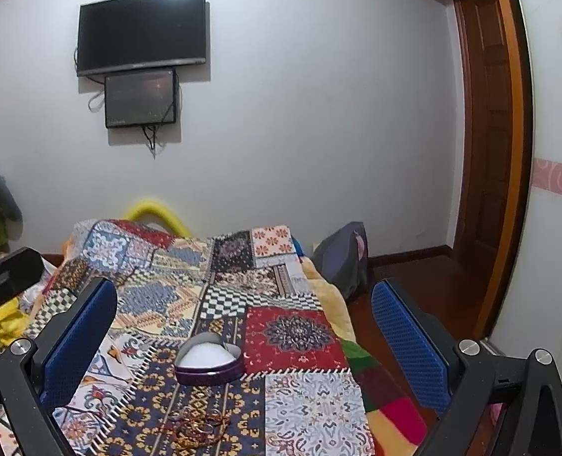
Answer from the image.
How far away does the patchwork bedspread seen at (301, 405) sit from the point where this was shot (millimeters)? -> ~341 millimeters
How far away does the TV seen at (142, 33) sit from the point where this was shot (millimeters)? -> ~1256 millimeters
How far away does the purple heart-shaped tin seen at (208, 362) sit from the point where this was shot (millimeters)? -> ~417 millimeters
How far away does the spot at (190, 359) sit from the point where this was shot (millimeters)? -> ~421 millimeters
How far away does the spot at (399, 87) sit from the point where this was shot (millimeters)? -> ~1711 millimeters
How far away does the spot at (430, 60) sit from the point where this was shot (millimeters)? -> ~1701 millimeters
